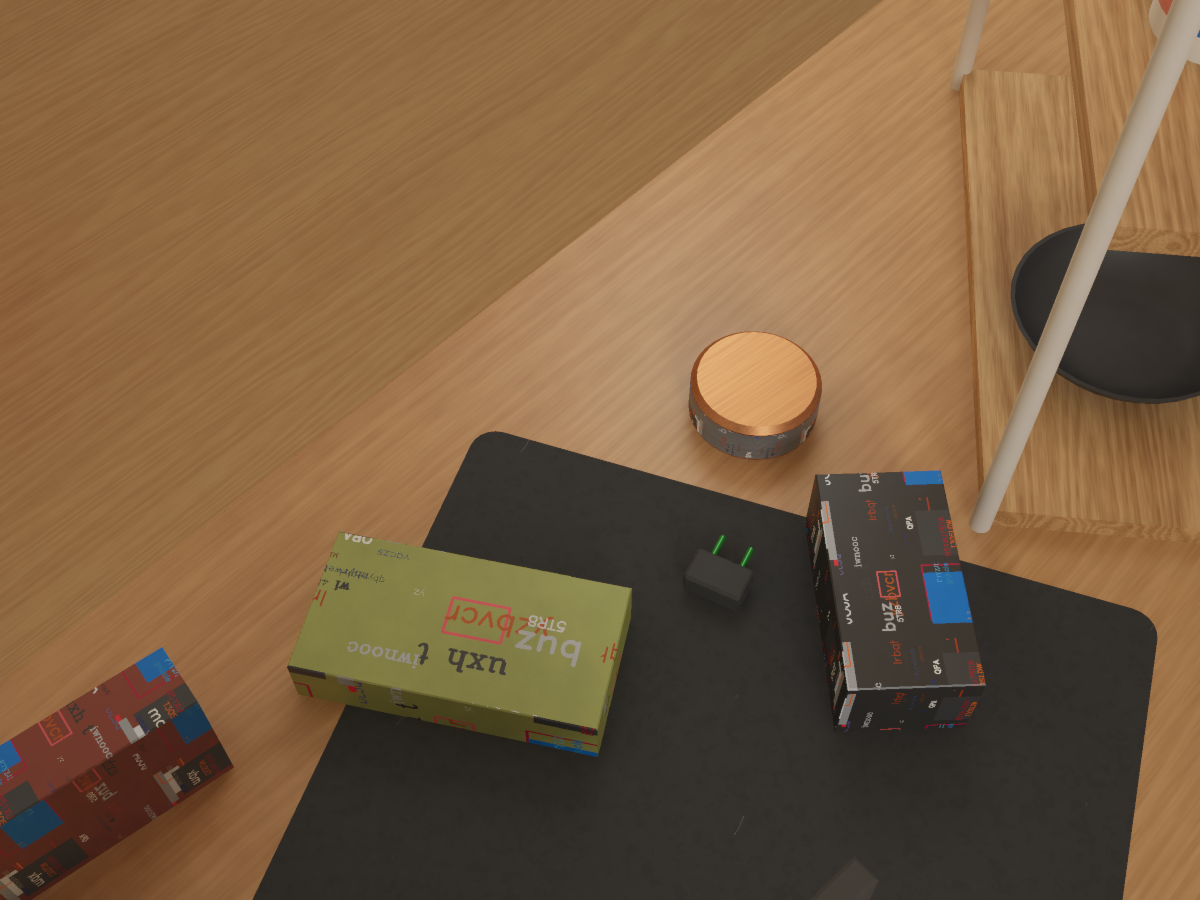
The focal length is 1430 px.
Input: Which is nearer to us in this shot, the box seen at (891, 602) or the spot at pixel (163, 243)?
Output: The box seen at (891, 602) and the spot at pixel (163, 243) differ in depth, and the closer of them is the box seen at (891, 602).
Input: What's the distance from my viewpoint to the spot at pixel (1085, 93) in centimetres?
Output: From the lens, the spot at pixel (1085, 93) is about 73.0 cm away.
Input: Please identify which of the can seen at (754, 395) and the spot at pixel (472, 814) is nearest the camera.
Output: Depth-wise, of the can seen at (754, 395) and the spot at pixel (472, 814), the nearer is the spot at pixel (472, 814).
